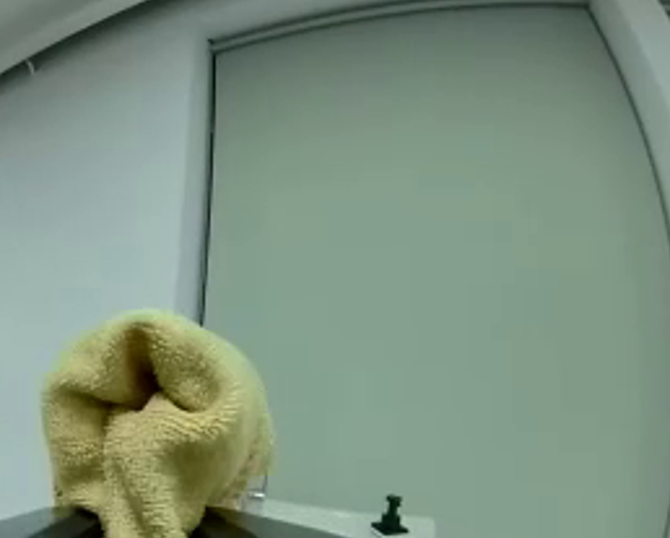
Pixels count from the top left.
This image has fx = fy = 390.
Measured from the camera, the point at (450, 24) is 1.56m away.
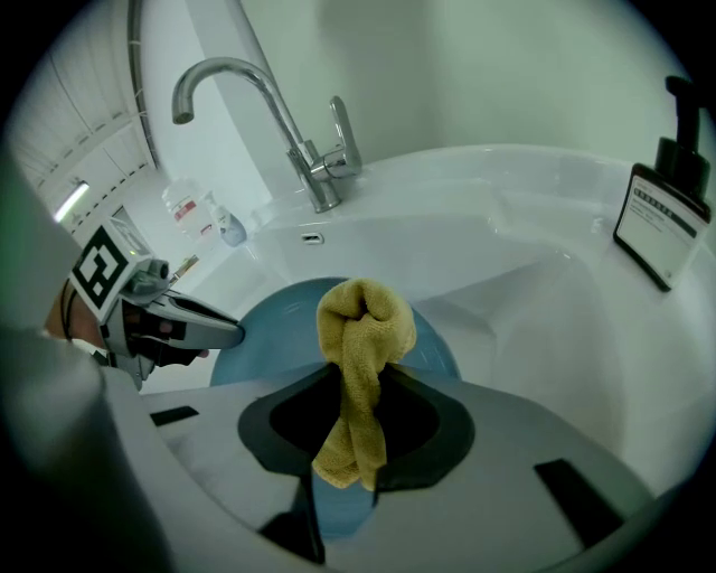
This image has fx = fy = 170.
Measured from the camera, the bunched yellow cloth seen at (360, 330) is 0.09m away.
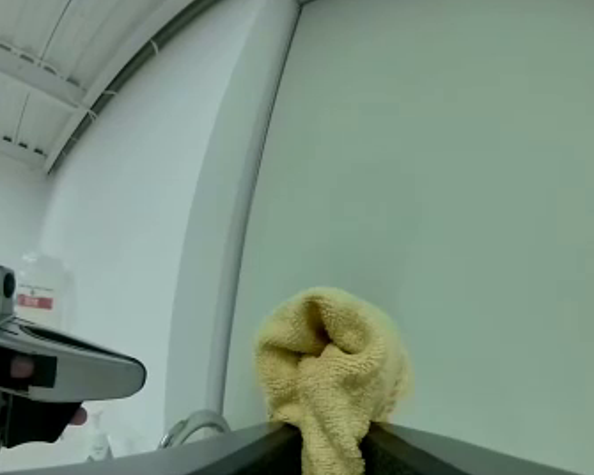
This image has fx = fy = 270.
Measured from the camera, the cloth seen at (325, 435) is 0.08m away.
